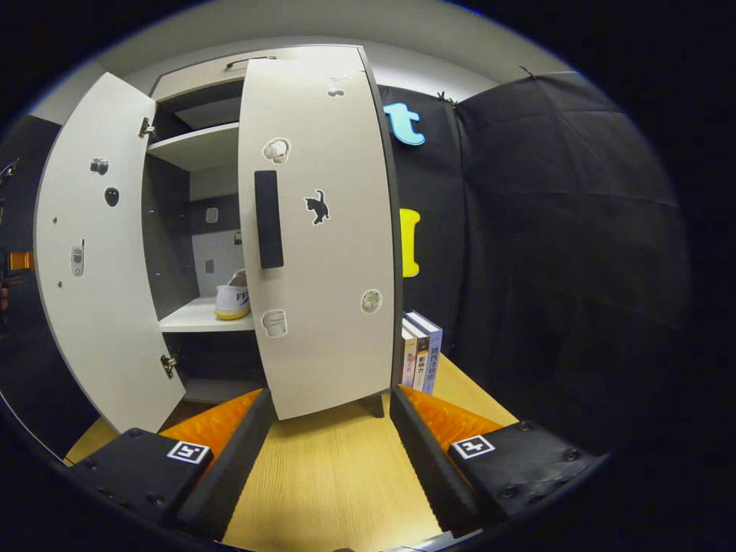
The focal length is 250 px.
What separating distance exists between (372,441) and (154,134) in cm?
94.3

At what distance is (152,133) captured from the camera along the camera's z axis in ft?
0.91

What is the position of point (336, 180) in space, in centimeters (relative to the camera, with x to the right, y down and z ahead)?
(-4.4, -17.1, 35.8)

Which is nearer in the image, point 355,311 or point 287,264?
point 287,264

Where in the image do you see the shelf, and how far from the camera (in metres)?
[206,317], 0.412 metres

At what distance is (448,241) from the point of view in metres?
1.04

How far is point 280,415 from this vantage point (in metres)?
0.36

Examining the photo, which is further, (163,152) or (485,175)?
(485,175)

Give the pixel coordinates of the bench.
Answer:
[324,484]

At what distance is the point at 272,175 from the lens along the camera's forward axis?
11.50 inches

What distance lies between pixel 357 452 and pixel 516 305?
81.2cm

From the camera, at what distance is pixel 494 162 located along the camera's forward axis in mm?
854

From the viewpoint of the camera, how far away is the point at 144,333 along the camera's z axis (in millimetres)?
293

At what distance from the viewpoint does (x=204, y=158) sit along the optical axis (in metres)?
0.46

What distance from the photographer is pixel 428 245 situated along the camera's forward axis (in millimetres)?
1011

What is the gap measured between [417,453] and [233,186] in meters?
0.74

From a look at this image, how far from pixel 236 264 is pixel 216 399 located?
41.7 centimetres

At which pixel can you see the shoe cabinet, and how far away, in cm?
(201,138), 35.4 cm

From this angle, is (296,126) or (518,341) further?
(518,341)

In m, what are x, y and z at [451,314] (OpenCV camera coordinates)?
(0.409, 0.205, 1.116)
